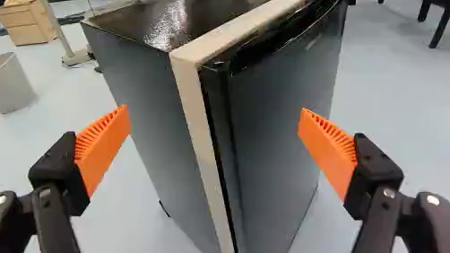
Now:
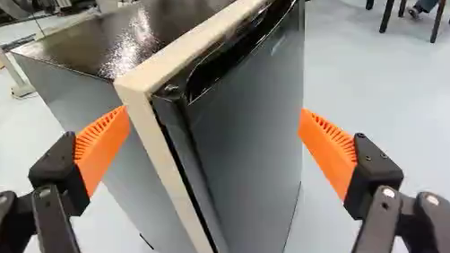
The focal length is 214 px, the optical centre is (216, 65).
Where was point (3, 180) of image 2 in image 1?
[45, 136]
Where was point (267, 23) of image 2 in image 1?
[304, 22]
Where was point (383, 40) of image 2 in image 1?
[431, 56]
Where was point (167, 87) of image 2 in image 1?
[214, 61]
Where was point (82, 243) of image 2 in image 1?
[108, 199]
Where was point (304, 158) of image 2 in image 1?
hidden
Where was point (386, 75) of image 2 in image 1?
[429, 94]
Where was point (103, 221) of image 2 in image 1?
[128, 184]
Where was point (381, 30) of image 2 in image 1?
[431, 46]
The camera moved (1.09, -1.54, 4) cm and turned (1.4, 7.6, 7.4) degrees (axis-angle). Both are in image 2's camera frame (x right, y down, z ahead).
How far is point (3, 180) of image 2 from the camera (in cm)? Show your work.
Match in image 1: (45, 136)
Lens distortion: too large to triangulate
Estimated depth ≈ 118.6 cm
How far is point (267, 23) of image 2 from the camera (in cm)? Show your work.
Match in image 1: (304, 22)
Lens distortion: small
Without the rotation = (304, 22) rotated by (-1.4, -7.6, -7.4) degrees = (267, 20)
Parallax in y = 20 - 23 = -3 px, too small to triangulate
Estimated depth ≈ 33.9 cm
